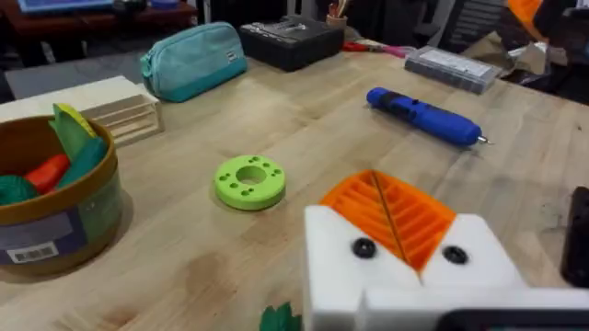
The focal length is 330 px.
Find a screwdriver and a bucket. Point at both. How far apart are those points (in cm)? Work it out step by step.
Screwdriver: at (443, 123), depth ≈ 54.4 cm
Bucket: at (58, 226), depth ≈ 27.3 cm
Difference in the image plane ≈ 45.2 cm
Depth difference = 54.4 - 27.3 = 27.1 cm
Distance = sqrt(difference in the image plane^2 + depth difference^2) = sqrt(45.2^2 + 27.1^2) = 52.7 cm
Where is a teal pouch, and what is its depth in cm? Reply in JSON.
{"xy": [195, 60], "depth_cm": 60.0}
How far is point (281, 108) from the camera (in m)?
0.607
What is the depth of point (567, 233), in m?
0.411
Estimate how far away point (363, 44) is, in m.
0.913
